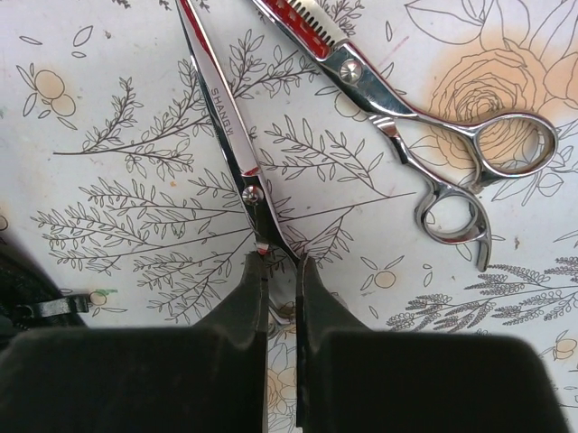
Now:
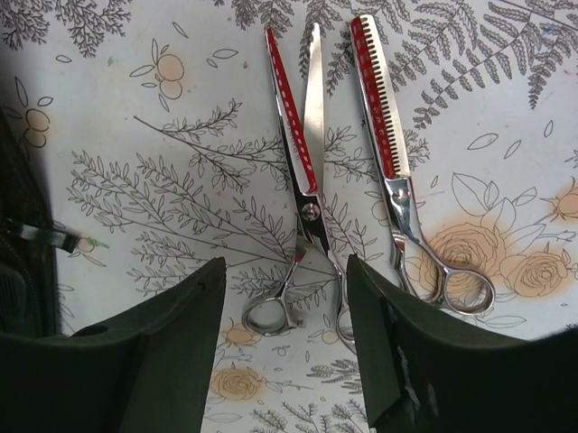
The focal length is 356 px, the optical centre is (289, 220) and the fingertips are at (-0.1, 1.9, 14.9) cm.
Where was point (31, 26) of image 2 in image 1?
out of view
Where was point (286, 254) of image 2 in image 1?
[278, 211]
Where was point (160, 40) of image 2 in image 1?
[22, 63]
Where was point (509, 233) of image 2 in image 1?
[532, 36]
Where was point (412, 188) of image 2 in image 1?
[361, 54]
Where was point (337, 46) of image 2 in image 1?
out of view
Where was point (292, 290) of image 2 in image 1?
[311, 246]
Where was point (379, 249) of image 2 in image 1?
[375, 150]
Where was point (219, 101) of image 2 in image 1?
[111, 89]
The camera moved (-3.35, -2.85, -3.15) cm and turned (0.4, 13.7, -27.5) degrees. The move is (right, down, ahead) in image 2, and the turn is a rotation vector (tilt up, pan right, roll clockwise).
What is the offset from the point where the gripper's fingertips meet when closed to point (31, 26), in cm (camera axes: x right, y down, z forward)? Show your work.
In image 1: out of view, so can't triangulate
Depth by eye ≈ 13.0 cm
Right of the camera ≈ -9.6 cm
Down from the camera ≈ -7.2 cm
Offset = (right, down, depth) - fingertips = (-9.6, -7.2, 13.0) - (-0.1, 1.9, 14.9) = (-9.5, -9.1, -1.9) cm
Would the fingertips close on that exact spot? no
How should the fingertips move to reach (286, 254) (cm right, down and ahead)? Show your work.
In image 1: (278, 211)
Lens distortion: small
Corrected for the turn = (278, 211) rotated by (-0.4, -13.7, 27.5) degrees = (199, 188)
Shift in x = 199 - 286 = -87 px
Pixels from centre = 199 - 289 = -90 px
Depth = (focal length * move right - pixels from centre * move ahead) / shift = (356 * (-3.35) - (-90) * (-3.15)) / (-87) = (-1192.6 - 283.5) / (-87) = -1476.1 / (-87) = 17.0 cm
Right of the camera = (x - centre x) * depth / focal length = (286 - 289) * 17.0 / 356 = -0.1 cm
Down from the camera = (y - centre y) * depth / focal length = (254 - 220) * 17.0 / 356 = 1.6 cm
Offset = (right, down, depth) - fingertips = (-0.1, 1.6, 17.0) - (-0.1, 1.9, 14.9) = (0.0, -0.3, 2.1) cm
Would the fingertips close on that exact spot? maybe
